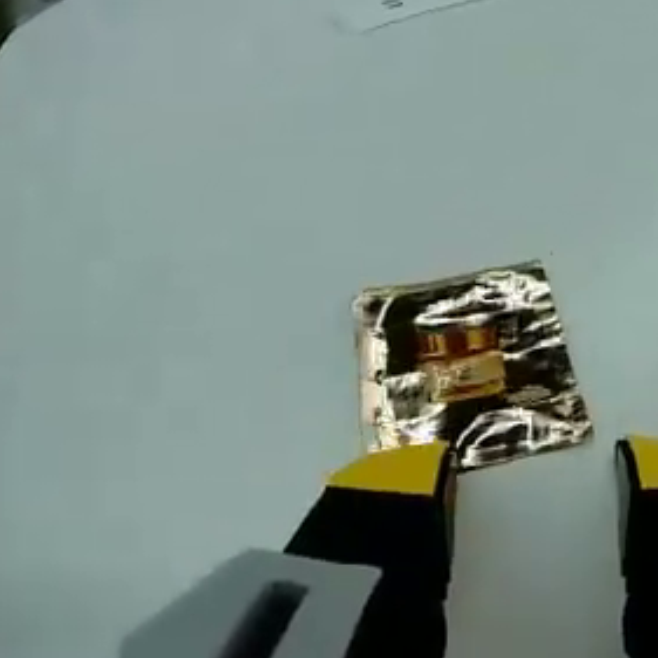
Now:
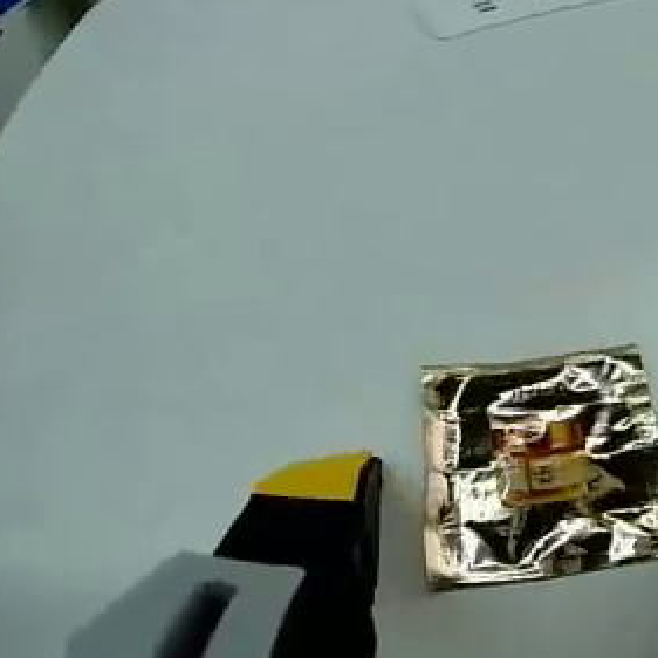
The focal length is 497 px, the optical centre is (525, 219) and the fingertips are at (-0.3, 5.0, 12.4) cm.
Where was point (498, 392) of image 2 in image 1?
[419, 307]
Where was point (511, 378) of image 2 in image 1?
[429, 294]
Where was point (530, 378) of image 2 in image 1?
[446, 293]
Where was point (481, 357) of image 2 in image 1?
[402, 281]
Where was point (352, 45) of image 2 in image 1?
[273, 44]
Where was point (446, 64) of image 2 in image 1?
[359, 55]
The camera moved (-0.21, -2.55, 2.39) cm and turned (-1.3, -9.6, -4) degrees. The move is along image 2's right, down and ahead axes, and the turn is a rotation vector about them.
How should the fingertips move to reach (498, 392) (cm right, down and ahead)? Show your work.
Same point in image 1: (419, 307)
Lens distortion: small
Without the rotation = (419, 307) rotated by (1.3, 9.6, 4) degrees = (499, 289)
Shift in y = 289 - 392 = -103 px
Pixels from centre = 289 - 219 = 70 px
Depth = (focal length · move down - pixels from centre · move ahead) / shift = (497 · (-2.55) - 70 · 2.39) / (-103) = (-1267.35 - 167.3) / (-103) = -1434.65 / (-103) = 13.9 cm
Right of the camera ≈ -0.8 cm
Down from the camera ≈ 5.1 cm
Offset = (right, down, depth) - fingertips = (-0.8, 5.1, 13.9) - (-0.3, 5.0, 12.4) = (-0.5, 0.1, 1.5) cm
Would the fingertips close on that exact spot? no
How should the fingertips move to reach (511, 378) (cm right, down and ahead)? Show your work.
Same point in image 1: (429, 294)
Lens distortion: small
Without the rotation = (429, 294) rotated by (1.3, 9.6, 4) degrees = (509, 277)
Shift in y = 277 - 378 = -101 px
Pixels from centre = 277 - 219 = 58 px
Depth = (focal length · move down - pixels from centre · move ahead) / shift = (497 · (-2.55) - 58 · 2.39) / (-101) = (-1267.35 - 138.62) / (-101) = -1405.97 / (-101) = 13.9 cm
Right of the camera = (x - centre x) · depth / focal length = (511 - 525) · 13.9 / 497 = -0.4 cm
Down from the camera = (y - centre y) · depth / focal length = (378 - 219) · 13.9 / 497 = 4.4 cm
Offset = (right, down, depth) - fingertips = (-0.4, 4.4, 13.9) - (-0.3, 5.0, 12.4) = (-0.1, -0.6, 1.5) cm
Would the fingertips close on that exact spot? no
